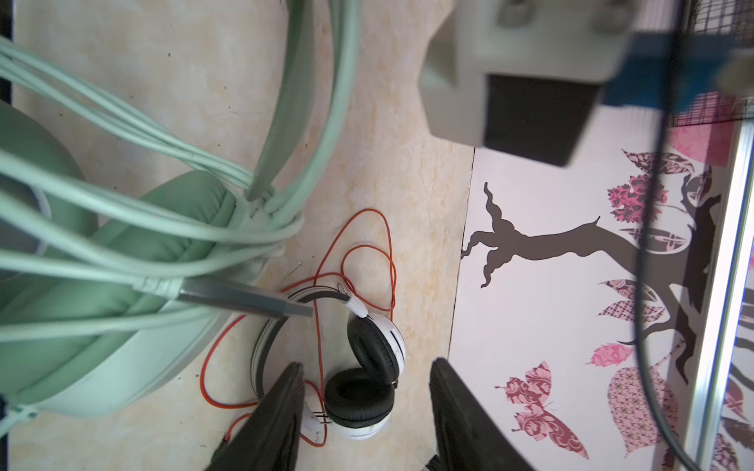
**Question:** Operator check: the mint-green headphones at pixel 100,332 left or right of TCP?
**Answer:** left

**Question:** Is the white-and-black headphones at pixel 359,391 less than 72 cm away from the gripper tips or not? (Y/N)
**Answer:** Y

